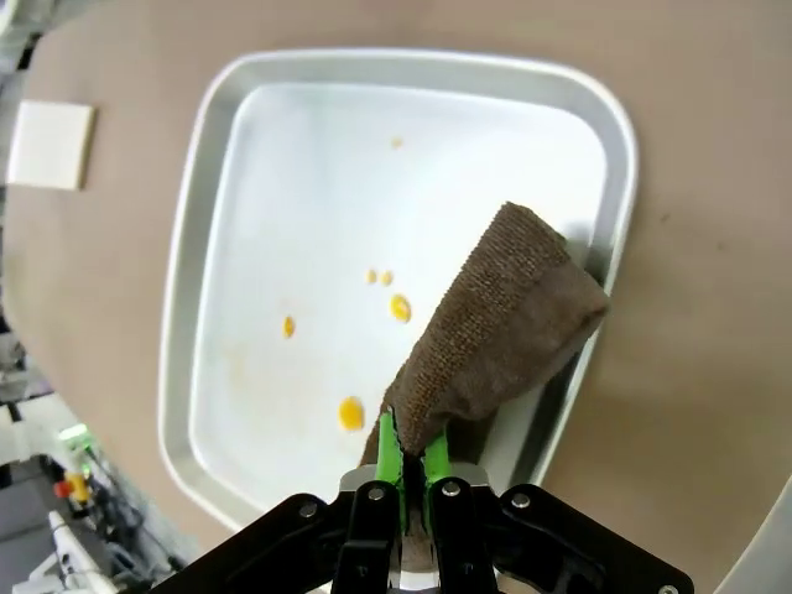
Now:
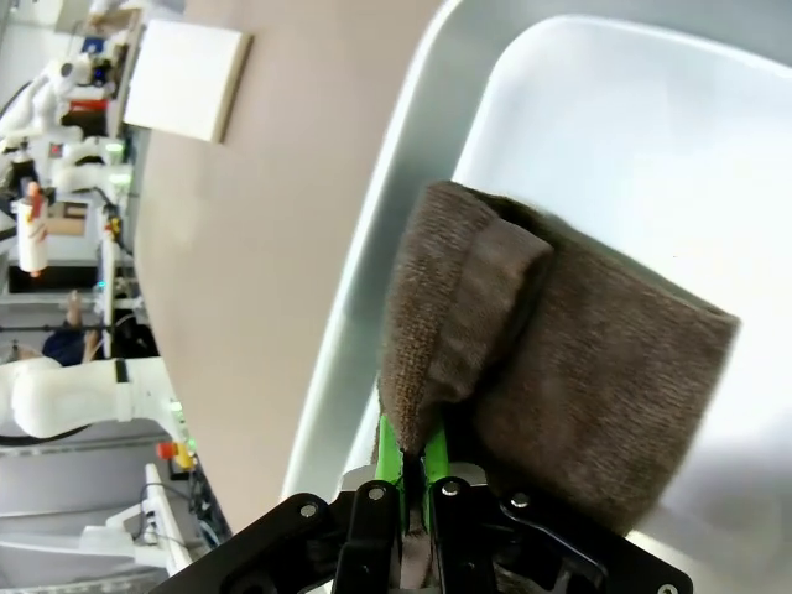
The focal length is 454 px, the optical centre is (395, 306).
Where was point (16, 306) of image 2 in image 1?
out of view
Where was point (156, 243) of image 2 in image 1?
[28, 288]
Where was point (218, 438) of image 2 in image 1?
[111, 410]
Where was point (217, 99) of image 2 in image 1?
[76, 158]
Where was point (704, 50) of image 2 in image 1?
[320, 88]
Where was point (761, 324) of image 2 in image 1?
[351, 191]
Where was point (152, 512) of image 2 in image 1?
[66, 556]
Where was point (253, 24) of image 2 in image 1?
[96, 100]
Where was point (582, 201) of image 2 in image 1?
[277, 168]
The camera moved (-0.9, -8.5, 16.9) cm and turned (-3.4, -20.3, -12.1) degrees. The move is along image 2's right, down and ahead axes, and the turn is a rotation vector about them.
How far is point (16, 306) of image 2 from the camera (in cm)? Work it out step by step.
Match in image 1: out of view, so can't triangulate
Depth ≈ 387.9 cm
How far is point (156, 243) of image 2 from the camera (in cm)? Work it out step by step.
Match in image 1: (28, 288)
Lens distortion: too large to triangulate
Depth ≈ 61.2 cm
